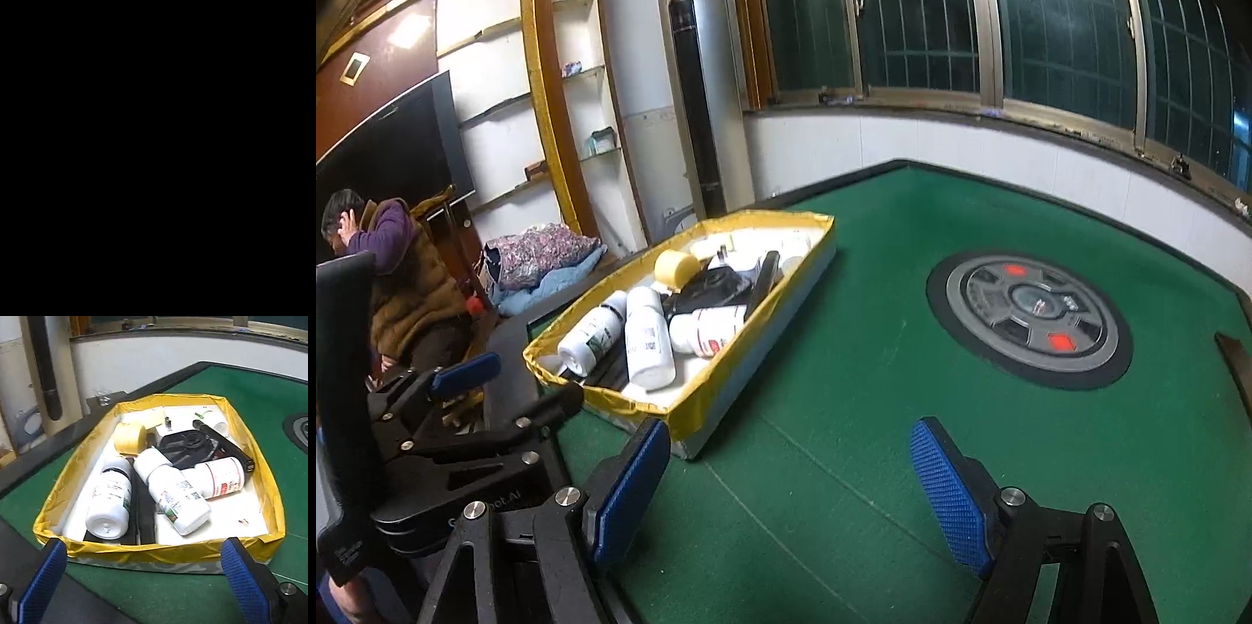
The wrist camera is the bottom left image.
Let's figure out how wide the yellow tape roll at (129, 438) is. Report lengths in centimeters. The yellow tape roll at (129, 438): about 4.1 centimeters.
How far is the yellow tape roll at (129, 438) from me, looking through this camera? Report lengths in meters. Somewhere near 0.275 meters.
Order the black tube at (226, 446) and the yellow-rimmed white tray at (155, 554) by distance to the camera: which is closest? The yellow-rimmed white tray, it seems.
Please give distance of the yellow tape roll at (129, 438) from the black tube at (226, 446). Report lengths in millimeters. About 110 millimeters.
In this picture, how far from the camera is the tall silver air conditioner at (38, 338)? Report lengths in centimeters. 131.4 centimeters, roughly.
